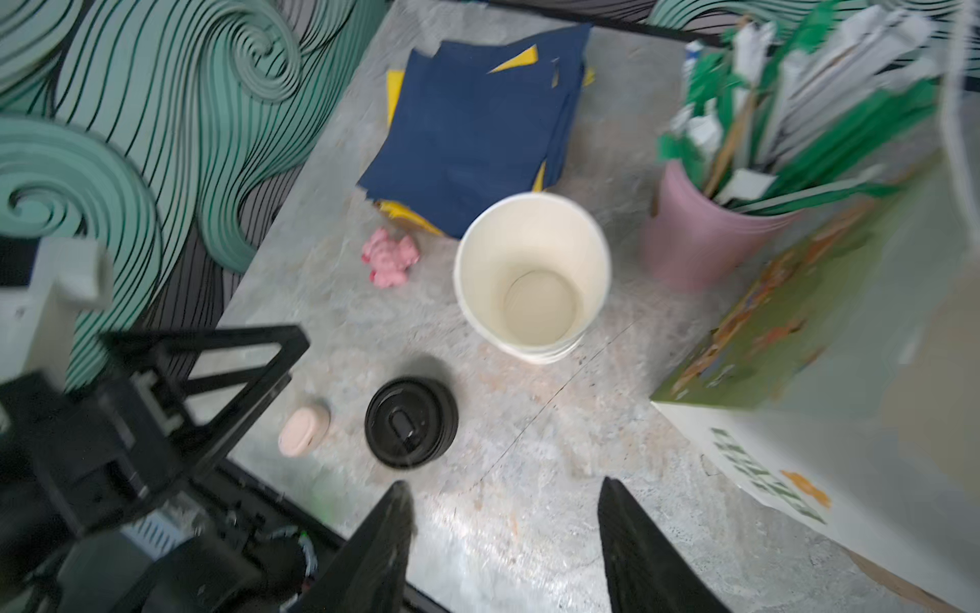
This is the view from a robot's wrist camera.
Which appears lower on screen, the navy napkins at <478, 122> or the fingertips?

the fingertips

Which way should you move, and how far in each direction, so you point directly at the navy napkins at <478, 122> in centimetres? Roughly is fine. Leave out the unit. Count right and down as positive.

-3, -8

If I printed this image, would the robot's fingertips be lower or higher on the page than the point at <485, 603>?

higher

